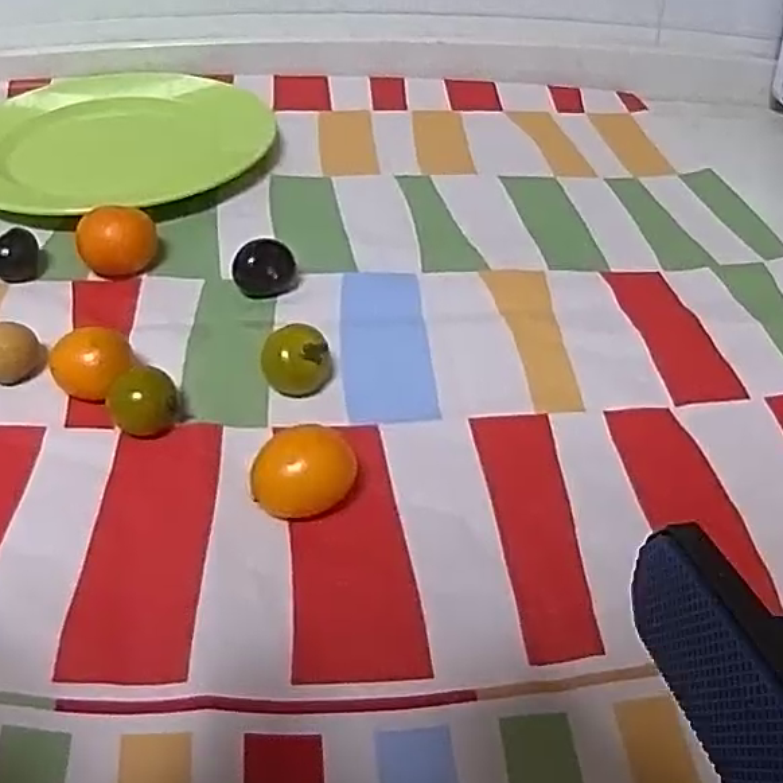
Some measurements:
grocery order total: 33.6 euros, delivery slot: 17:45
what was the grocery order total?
the grocery order total was 33.6 euros.
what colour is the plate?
light green
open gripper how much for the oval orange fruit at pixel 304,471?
3.9cm
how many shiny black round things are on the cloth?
there are two of them.
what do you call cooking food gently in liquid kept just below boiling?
simmering
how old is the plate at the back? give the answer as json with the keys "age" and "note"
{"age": null, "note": "can't tell the plate's age from a photo"}
